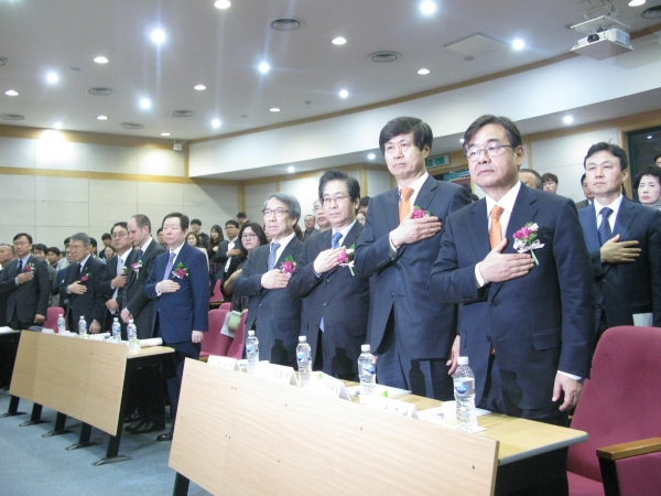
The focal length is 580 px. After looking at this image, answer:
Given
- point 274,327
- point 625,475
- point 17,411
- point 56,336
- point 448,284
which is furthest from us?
point 17,411

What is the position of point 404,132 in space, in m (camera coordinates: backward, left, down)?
(-2.32, -0.30, -0.46)

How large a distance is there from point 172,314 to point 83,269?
2369 mm

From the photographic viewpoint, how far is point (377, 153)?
400 inches

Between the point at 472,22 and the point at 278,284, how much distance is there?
4.77m

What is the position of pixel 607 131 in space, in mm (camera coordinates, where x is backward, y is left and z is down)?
(-8070, -3860, -1619)

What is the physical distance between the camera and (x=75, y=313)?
6.00m

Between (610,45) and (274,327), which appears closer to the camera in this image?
(274,327)

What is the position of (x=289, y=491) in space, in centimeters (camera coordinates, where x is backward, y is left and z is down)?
(-185, 13, 78)

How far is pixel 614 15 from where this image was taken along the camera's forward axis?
244 inches

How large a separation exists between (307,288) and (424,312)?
29.6 inches

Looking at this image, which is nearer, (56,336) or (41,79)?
(56,336)

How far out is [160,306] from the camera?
4.25 m

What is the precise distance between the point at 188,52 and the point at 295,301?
521 cm

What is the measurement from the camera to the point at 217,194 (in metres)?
13.0

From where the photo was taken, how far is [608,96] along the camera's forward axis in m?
7.04

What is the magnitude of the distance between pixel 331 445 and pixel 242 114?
360 inches

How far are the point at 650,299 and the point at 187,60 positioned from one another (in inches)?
255

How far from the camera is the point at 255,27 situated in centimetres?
654

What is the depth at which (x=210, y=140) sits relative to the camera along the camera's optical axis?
1225 centimetres

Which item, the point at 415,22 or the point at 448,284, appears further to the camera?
the point at 415,22

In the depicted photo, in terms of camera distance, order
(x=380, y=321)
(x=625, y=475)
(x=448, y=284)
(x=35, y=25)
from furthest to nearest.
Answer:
(x=35, y=25), (x=380, y=321), (x=448, y=284), (x=625, y=475)

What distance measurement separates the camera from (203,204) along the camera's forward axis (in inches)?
506
